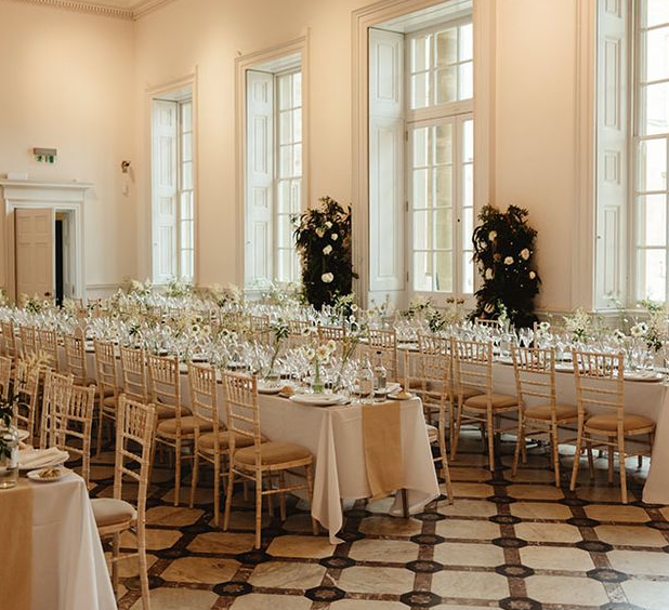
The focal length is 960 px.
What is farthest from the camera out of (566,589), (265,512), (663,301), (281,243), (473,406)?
(281,243)

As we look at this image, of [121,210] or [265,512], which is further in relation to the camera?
[121,210]

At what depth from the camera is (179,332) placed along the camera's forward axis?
9157mm

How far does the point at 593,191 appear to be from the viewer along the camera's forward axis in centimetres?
976

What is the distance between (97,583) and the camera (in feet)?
13.2

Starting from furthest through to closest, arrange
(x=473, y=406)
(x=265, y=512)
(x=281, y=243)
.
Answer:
(x=281, y=243), (x=473, y=406), (x=265, y=512)

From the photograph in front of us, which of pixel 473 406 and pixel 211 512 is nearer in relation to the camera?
pixel 211 512

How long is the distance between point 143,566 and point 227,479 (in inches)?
88.6

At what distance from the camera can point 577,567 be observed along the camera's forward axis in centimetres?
526

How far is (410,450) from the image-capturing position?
6.08 m

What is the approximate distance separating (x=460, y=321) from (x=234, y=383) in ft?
17.7

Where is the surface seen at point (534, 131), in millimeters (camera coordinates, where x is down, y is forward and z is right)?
(-1832, 10257, 2105)

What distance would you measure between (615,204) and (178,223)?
29.9 ft

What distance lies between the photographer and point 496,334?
29.8 feet

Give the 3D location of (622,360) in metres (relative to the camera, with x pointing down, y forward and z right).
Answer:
(0.38, 6.55, 1.95)

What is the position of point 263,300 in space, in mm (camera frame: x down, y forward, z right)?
(-73, 14423, -1066)

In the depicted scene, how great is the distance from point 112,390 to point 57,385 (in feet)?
10.3

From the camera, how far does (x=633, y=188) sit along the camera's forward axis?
1006cm

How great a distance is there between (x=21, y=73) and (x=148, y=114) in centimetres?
223

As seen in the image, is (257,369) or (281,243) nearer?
(257,369)

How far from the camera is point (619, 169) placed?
996 centimetres

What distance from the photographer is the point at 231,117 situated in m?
14.9

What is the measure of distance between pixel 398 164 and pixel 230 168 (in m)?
3.39
